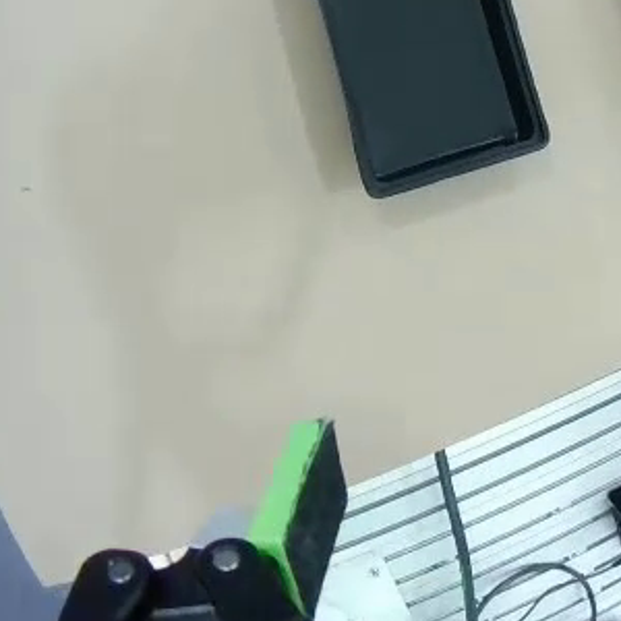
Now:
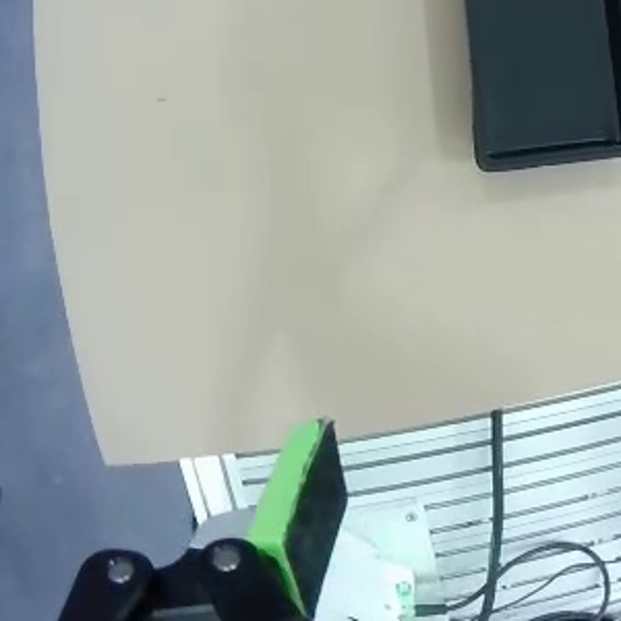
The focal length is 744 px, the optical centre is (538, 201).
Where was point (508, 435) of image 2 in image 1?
[456, 468]
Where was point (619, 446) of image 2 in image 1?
[574, 454]
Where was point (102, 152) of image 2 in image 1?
out of view
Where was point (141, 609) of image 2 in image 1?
on the gripper
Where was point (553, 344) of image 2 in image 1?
[486, 369]
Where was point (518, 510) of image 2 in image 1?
[483, 541]
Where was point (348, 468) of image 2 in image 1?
hidden
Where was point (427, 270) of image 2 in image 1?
[334, 316]
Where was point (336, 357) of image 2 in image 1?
[255, 428]
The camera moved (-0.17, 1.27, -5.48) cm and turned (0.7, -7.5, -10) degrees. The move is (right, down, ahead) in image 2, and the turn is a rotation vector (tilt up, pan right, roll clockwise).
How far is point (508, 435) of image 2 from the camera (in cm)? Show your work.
Match in image 1: (456, 468)
Lens distortion: too large to triangulate
Depth by eye ~ 74.7 cm
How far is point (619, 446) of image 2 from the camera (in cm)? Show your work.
Match in image 1: (574, 454)
Lens distortion: too large to triangulate
Depth by eye ~ 78.0 cm
